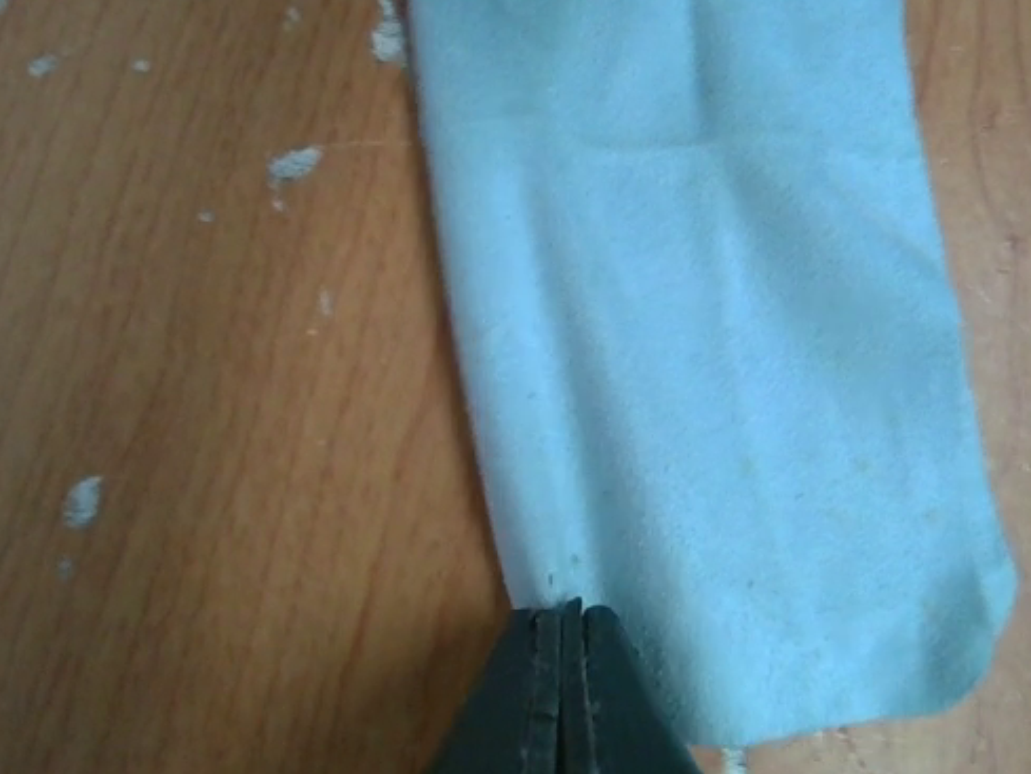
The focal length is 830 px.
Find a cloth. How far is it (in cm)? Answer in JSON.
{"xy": [701, 273], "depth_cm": 10.5}
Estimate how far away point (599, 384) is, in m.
0.102
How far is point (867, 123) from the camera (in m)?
0.112
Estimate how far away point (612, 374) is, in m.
0.103
